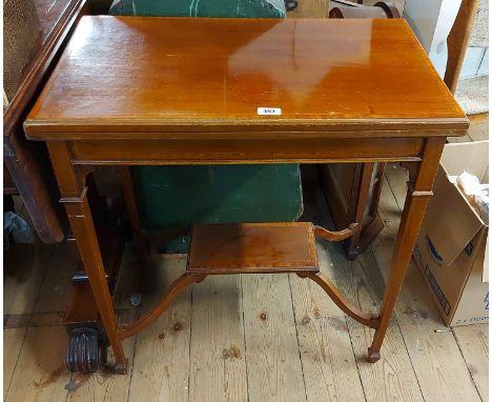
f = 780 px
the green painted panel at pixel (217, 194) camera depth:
1.88 m.
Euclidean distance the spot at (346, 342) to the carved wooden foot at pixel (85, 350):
0.59 m.
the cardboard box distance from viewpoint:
1.71 m.
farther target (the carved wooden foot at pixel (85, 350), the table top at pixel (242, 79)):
The carved wooden foot.
